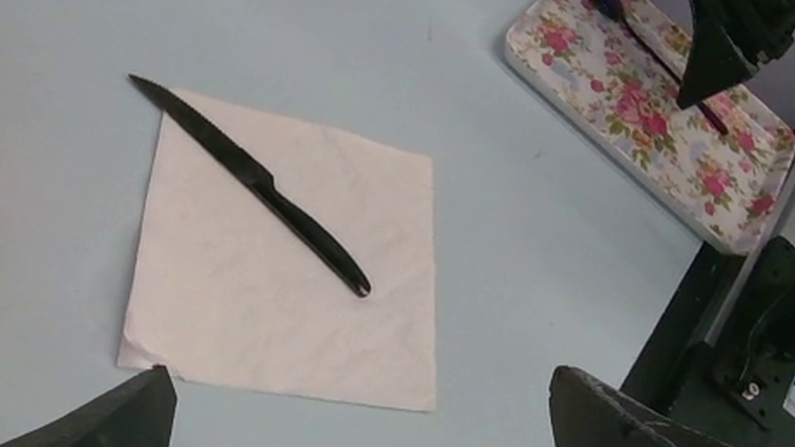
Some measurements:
Say whether the white paper napkin at (234,307) is left of the gripper. (yes/no)
Answer:
Yes.
The black knife at (212,139), left or right of the fingertips, and how much?
Answer:
Left 4.0 inches.
Would the hand remain short of the black knife at (212,139) following a 6.7 inches forward move along its axis? (yes/no)
Answer:
Yes.
How much more forward travel do the fingers need to be level with the white paper napkin at (234,307)?
Answer:
7.3 inches.
